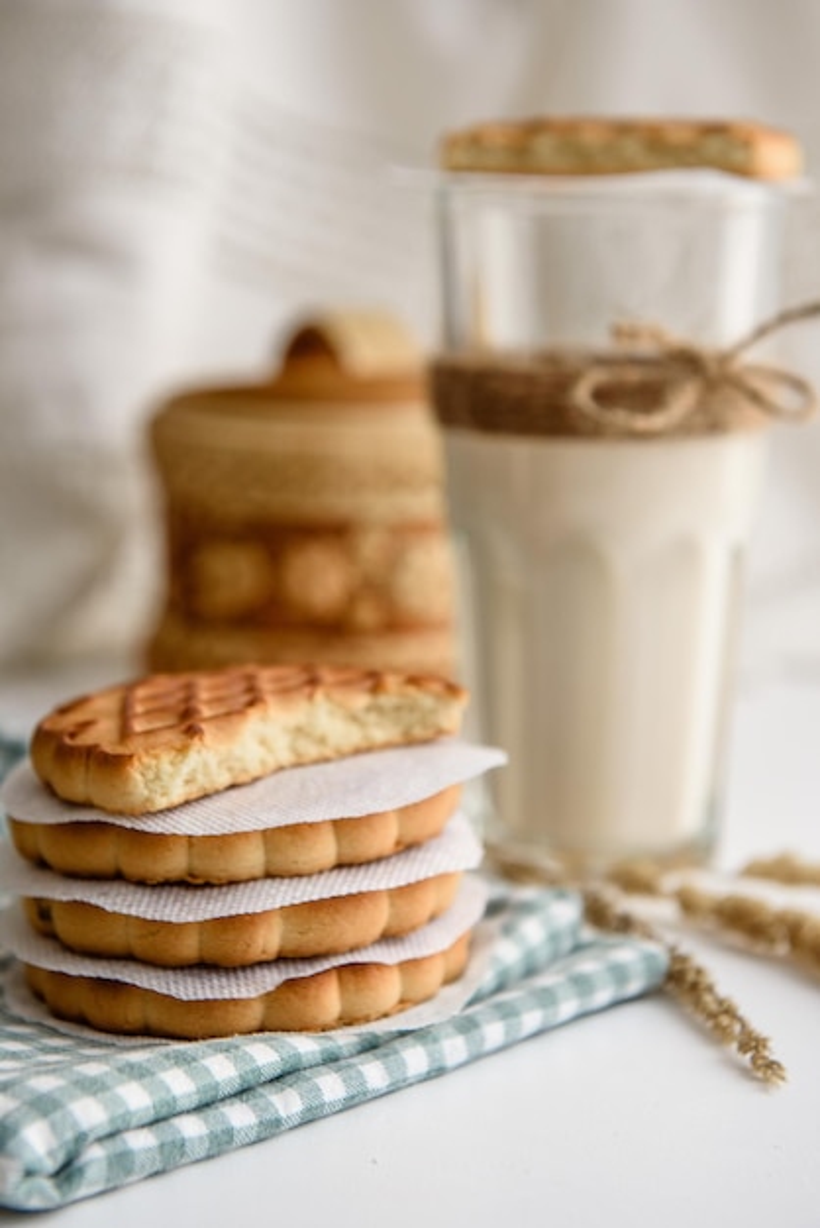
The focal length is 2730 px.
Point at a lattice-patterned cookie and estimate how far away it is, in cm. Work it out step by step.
Pixel: (228, 728)
Endpoints: (32, 760), (463, 693)
Span in the image = √((463 − 32)² + (760 − 693)²) = 436 px
Real span ≈ 7.4 cm
Distance = focal length × real span / span in the image = 2730 × 7.4 / 436 = 46.3 cm
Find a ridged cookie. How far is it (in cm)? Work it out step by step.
Pixel: (232, 848)
Endpoints: (24, 856), (444, 824)
Span in the image = √((444 − 24)² + (856 − 824)²) = 421 px
Real span ≈ 6.9 cm
Distance = focal length × real span / span in the image = 2730 × 6.9 / 421 = 44.7 cm
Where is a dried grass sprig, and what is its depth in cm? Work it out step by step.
Pixel: (689, 985)
Endpoints: (587, 887), (785, 1079)
Span in the image = √((785 − 587)² + (1079 − 887)²) = 276 px
Real span ≈ 4.8 cm
Distance = focal length × real span / span in the image = 2730 × 4.8 / 276 = 47.5 cm
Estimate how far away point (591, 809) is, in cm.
56.8
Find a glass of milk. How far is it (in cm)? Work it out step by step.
Pixel: (597, 507)
Endpoints: (597, 183), (603, 866)
Span in the image = √((603 − 597)² + (866 − 183)²) = 683 px
Real span ≈ 14.1 cm
Distance = focal length × real span / span in the image = 2730 × 14.1 / 683 = 56.4 cm
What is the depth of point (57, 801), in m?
0.46
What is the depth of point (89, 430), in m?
0.78
